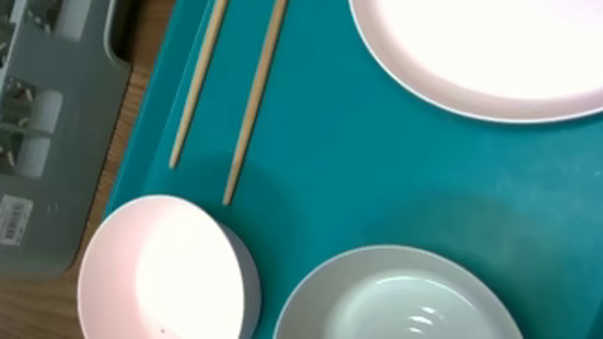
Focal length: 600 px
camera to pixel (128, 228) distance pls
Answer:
~14.4 inches.
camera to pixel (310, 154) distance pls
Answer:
~14.6 inches.
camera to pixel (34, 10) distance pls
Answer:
~14.0 inches.
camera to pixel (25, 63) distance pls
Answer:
~13.7 inches.
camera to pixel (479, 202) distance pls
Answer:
~13.0 inches.
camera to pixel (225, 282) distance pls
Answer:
~14.6 inches.
